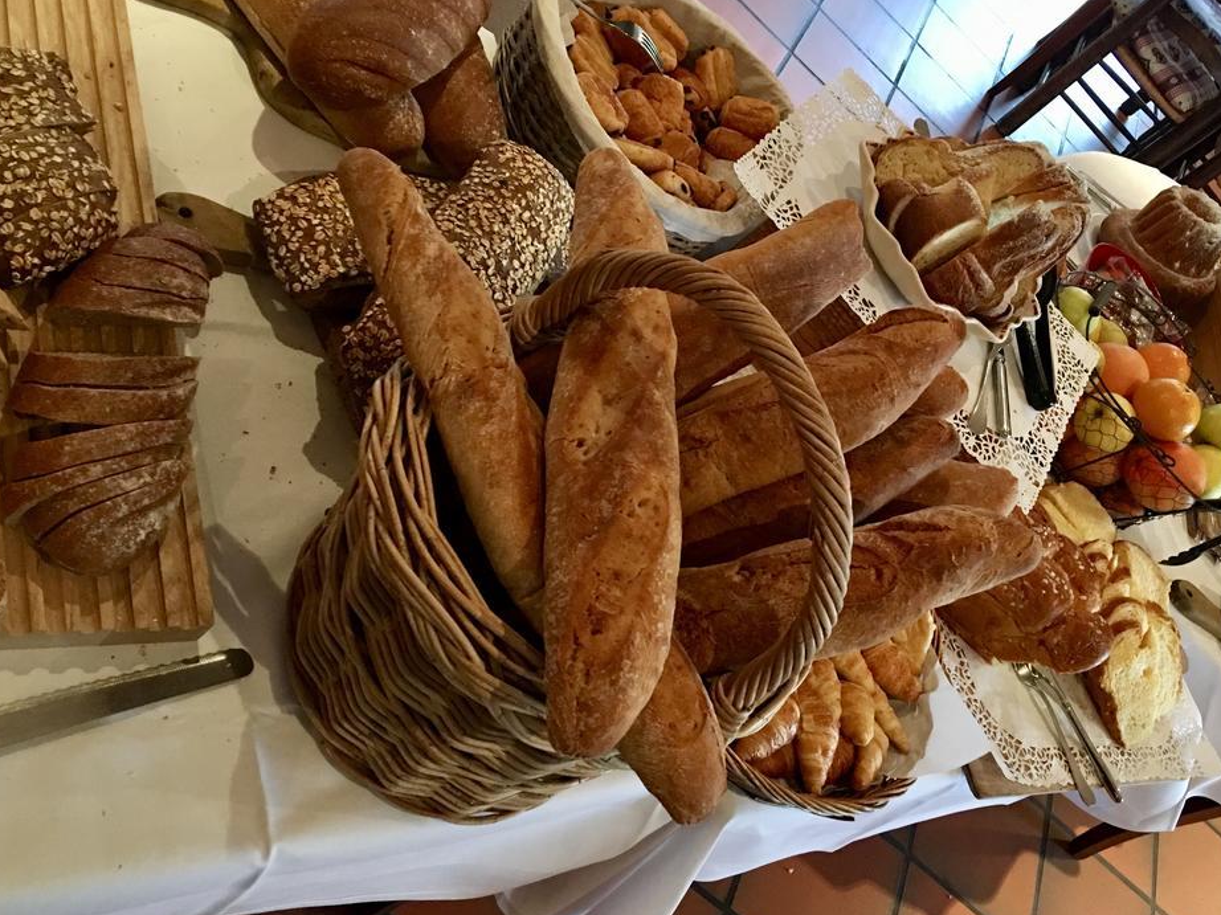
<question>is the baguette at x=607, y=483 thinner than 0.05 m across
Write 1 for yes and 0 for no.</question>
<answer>0</answer>
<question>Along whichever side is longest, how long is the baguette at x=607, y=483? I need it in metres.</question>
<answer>0.343 m</answer>
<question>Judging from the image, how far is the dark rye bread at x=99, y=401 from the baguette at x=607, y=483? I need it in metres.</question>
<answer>0.349 m</answer>
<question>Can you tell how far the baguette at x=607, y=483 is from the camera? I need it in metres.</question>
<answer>0.644 m</answer>
